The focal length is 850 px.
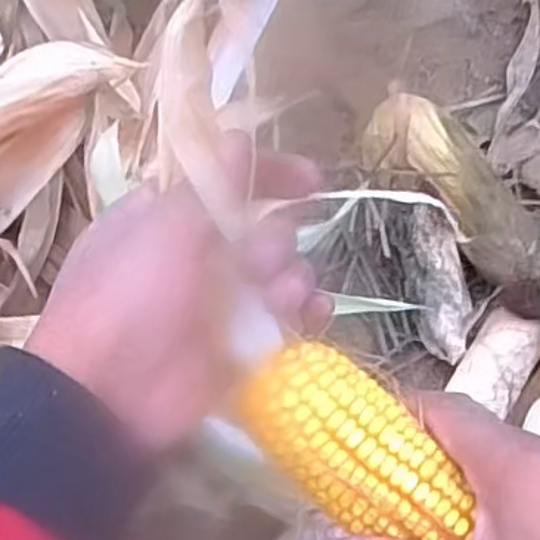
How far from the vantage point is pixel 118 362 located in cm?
28.1

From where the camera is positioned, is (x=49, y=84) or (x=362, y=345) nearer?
(x=49, y=84)

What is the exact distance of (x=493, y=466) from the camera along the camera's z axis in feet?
0.961

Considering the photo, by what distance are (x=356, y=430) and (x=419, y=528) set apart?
0.042 metres

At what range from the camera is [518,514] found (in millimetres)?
279

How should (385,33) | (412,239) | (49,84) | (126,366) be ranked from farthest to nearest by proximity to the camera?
(385,33) > (412,239) > (49,84) > (126,366)

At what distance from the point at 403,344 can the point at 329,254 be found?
108 mm

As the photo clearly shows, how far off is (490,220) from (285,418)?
48.7cm

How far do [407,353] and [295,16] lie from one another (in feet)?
1.128

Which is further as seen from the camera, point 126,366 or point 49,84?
point 49,84

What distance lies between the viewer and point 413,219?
0.759 m

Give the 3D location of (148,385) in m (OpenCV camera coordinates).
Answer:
(-0.042, 0.040, 0.288)

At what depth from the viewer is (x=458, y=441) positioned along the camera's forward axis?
12.14 inches

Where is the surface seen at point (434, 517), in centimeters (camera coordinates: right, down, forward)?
(5.9, 8.9, 30.2)

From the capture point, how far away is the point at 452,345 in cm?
75.3

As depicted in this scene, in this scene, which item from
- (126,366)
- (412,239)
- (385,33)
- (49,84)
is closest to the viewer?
(126,366)

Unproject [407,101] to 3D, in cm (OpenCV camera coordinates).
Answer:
(12.7, -15.5, 80.5)

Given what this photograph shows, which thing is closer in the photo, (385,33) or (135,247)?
(135,247)

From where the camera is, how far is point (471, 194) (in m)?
0.757

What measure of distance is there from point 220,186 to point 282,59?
1.826 feet

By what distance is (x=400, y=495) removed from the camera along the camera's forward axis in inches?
12.00

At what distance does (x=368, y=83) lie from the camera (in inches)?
32.97

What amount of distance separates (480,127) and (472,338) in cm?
23.0
